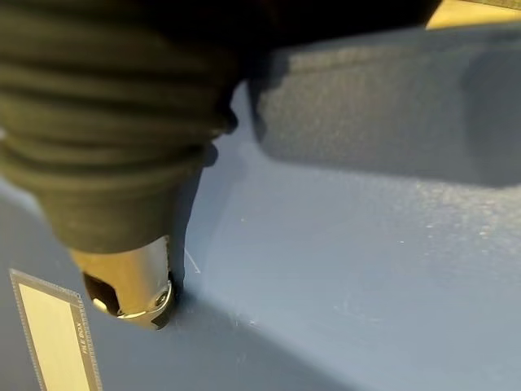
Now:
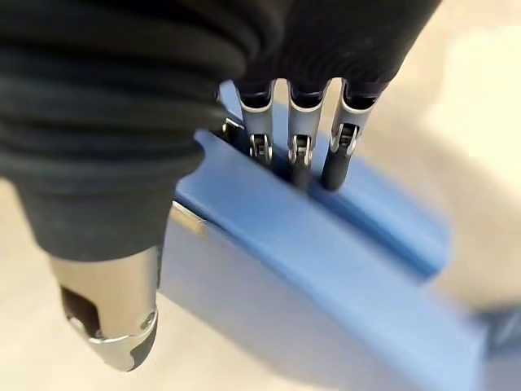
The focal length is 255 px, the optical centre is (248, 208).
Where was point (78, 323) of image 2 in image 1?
on the gripper
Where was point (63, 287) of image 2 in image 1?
on the gripper
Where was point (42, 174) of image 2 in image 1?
on the gripper
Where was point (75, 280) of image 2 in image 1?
on the gripper
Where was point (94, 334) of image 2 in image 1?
on the gripper
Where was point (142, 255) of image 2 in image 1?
on the gripper
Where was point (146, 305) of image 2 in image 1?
on the gripper
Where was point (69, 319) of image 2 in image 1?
on the gripper
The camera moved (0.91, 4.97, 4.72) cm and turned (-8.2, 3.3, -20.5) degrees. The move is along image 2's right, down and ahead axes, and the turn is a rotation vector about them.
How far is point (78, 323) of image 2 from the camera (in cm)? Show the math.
Match in image 1: it moves with the camera, so can't triangulate
Estimated depth: about 7.4 cm
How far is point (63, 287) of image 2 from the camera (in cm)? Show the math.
Match in image 1: it moves with the camera, so can't triangulate
Estimated depth: about 6.7 cm
